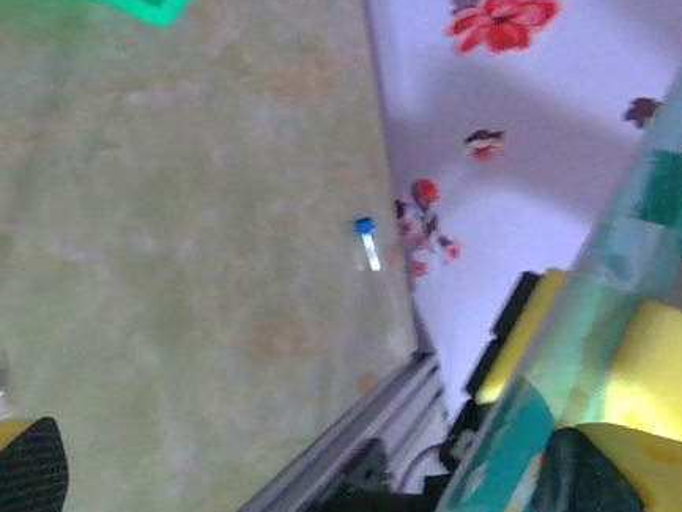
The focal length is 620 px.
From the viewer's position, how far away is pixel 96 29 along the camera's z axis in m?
0.305

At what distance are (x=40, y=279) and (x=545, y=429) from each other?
0.771 feet

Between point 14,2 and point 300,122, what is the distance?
26.7 cm

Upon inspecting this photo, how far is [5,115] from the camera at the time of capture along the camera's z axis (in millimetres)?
252

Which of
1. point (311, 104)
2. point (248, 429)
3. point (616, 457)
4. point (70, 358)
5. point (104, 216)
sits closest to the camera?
point (616, 457)

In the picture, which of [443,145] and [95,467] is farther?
[443,145]

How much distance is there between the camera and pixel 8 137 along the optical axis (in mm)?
253

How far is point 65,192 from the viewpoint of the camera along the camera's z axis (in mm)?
279

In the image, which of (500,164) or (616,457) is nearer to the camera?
(616,457)

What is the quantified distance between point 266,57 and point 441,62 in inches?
12.06

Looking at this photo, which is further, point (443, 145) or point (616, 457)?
point (443, 145)

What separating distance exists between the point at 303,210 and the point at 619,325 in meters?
0.401

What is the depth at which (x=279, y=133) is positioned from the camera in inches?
18.51

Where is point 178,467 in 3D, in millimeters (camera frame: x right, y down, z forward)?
(-87, 112, 331)

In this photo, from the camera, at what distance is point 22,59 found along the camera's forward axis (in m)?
0.263

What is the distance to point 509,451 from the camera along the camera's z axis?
0.282 ft

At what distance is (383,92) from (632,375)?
0.671 meters

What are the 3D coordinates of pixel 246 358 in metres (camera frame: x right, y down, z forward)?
(-0.061, 0.065, 0.400)

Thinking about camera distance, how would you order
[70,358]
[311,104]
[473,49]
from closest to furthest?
[70,358]
[311,104]
[473,49]

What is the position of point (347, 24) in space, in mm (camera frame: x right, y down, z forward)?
(6, -238, 623)

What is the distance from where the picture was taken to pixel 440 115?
0.718 m

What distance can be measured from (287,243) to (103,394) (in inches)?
8.00

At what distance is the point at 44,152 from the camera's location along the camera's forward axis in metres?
0.270
